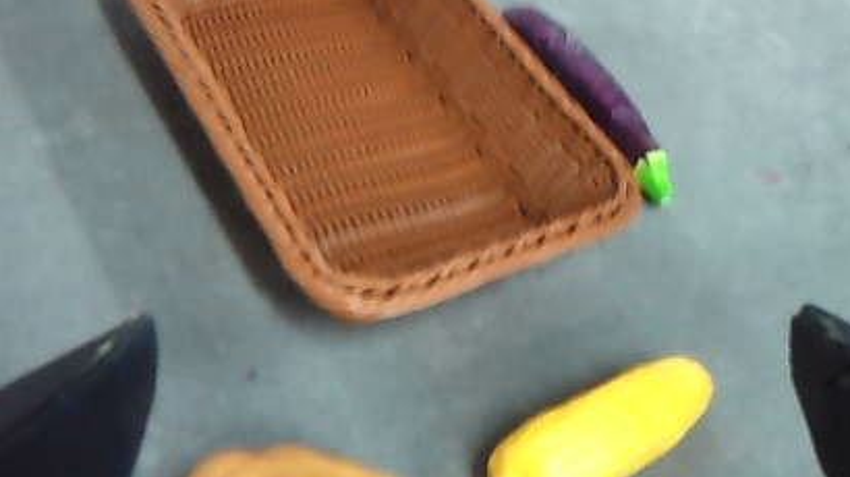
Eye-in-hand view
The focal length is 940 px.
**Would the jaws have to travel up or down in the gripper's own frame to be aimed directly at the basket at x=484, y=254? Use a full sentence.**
In gripper coordinates, pointing straight at the basket at x=484, y=254 requires the gripper to move down.

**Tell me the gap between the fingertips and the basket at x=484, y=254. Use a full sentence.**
Measured at the fingertips, my distance to the basket at x=484, y=254 is 30.0 cm.

